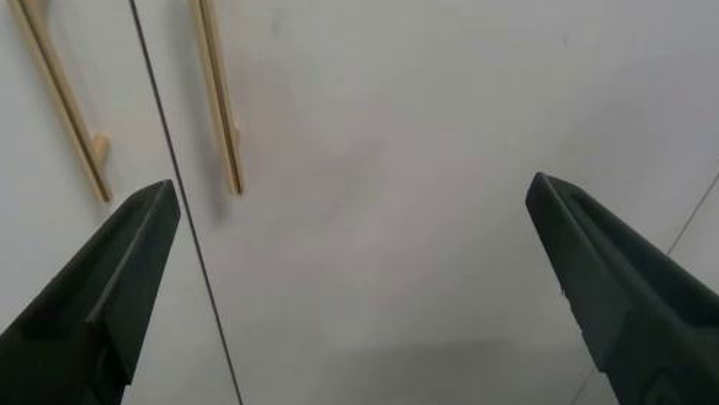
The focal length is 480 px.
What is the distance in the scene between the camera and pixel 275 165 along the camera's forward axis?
0.294m

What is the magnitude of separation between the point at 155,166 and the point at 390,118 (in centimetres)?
14.6

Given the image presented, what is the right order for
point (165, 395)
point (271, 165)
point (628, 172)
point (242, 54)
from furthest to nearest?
point (165, 395)
point (628, 172)
point (271, 165)
point (242, 54)

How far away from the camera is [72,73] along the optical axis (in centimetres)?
23.1

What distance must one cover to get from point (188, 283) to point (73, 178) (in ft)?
0.389

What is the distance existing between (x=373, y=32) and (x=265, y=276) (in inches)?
7.90

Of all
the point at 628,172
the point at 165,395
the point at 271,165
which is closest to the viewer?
the point at 271,165

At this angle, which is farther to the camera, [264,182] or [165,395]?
[165,395]

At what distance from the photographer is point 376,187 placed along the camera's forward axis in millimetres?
321

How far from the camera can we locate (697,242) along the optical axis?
1.429 feet

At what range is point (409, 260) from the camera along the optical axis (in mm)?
378

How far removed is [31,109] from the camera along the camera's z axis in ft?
0.777

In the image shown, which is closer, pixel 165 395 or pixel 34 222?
pixel 34 222

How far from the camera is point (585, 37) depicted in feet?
0.909

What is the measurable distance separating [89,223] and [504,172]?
282 millimetres

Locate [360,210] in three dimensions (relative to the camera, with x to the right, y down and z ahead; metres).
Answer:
(0.000, 0.005, 0.333)

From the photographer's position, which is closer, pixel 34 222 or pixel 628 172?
pixel 34 222

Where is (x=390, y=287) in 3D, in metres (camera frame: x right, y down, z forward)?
(0.026, 0.071, 0.398)

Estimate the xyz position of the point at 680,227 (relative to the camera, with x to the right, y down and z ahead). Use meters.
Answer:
(0.271, 0.022, 0.415)

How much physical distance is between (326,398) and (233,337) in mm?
163

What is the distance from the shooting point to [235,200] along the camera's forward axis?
0.306 metres

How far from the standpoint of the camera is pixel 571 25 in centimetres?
27.0
